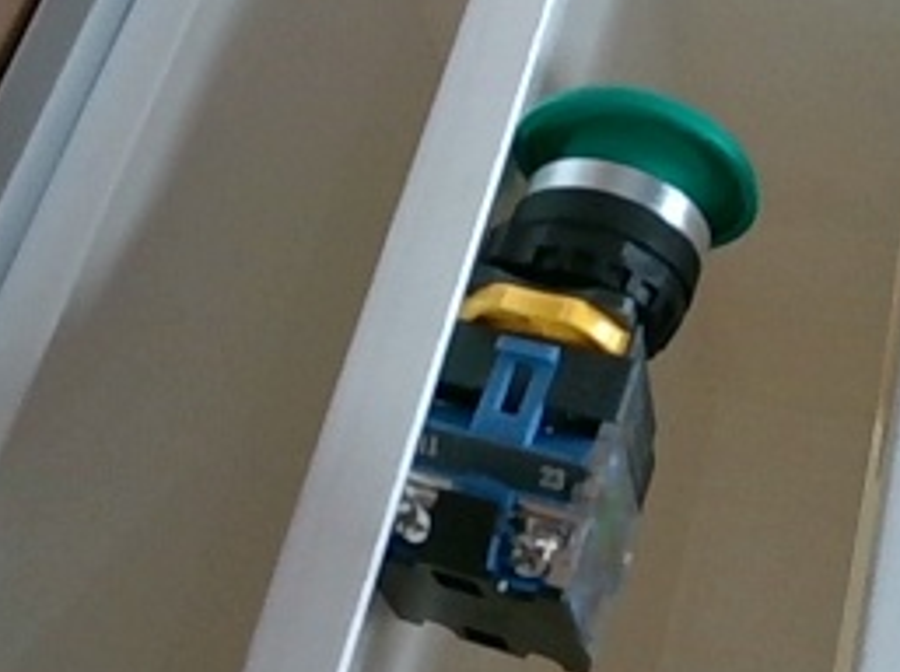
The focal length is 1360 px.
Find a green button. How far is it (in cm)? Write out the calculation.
Pixel: (642, 131)
Opposite edges: (532, 110), (758, 195)
Apparent span = sqrt((758 - 532)**2 + (195 - 110)**2) = 241 px
True span ~ 3.4 cm
Distance from the camera = focal length * true span / apparent span = 1360 * 3.4 / 241 = 19.2 cm
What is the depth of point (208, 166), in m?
0.236
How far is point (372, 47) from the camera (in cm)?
28.4
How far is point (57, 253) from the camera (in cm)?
21.2
